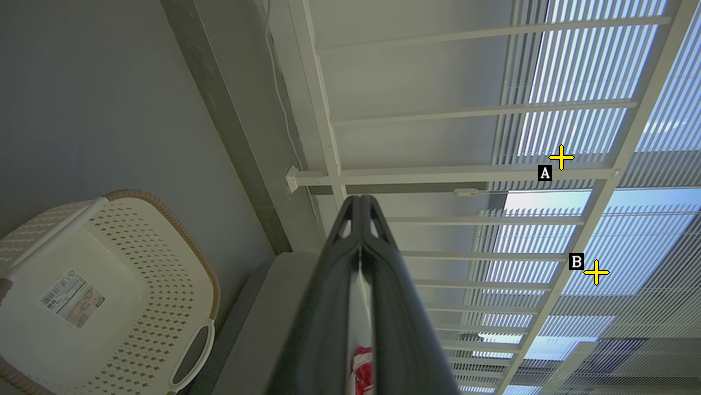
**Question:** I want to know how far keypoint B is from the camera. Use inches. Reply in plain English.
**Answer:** Depth: 45.6 in.

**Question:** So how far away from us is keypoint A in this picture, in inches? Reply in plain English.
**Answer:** It's about 32.9 in away.

